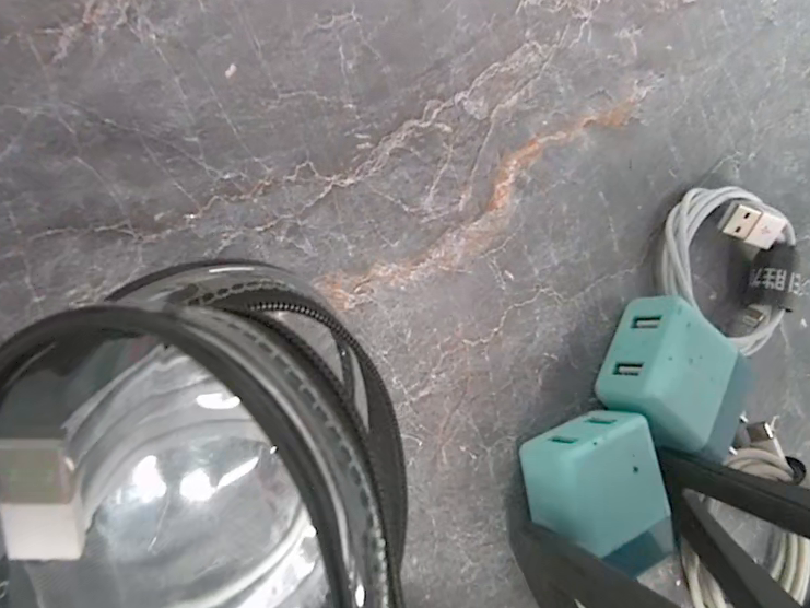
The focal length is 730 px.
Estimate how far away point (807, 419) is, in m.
0.326
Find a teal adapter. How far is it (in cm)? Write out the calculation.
Position in the image: (677, 372)
Edge pixels: (609, 345), (742, 403)
Span in the image = sqrt((742 - 609)^2 + (403 - 345)^2) = 145 px
True span: about 5.0 cm
Depth = focal length * true span / span in the image = 730 * 5.0 / 145 = 25.2 cm
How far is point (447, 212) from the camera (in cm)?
23.8
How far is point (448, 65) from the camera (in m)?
0.241
